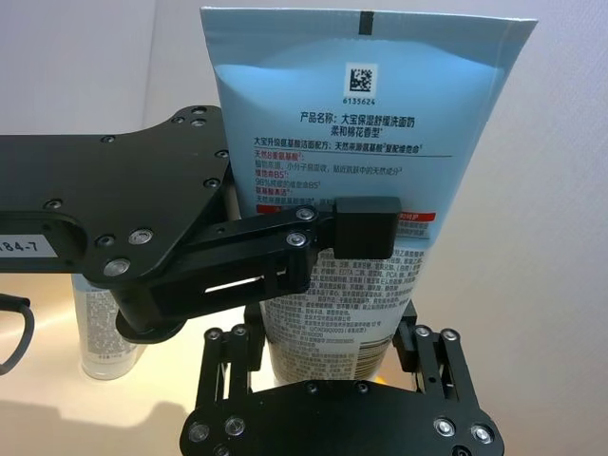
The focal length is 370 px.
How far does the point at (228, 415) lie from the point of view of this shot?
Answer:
The camera is 11.2cm from the point at (228, 415).
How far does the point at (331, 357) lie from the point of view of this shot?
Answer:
Around 14.2cm.
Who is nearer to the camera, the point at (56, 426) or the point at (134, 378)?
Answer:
I'd say the point at (56, 426).
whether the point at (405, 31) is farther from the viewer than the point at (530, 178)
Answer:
No.
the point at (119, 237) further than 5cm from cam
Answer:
Yes.
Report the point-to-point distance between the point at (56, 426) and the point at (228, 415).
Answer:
28.3cm
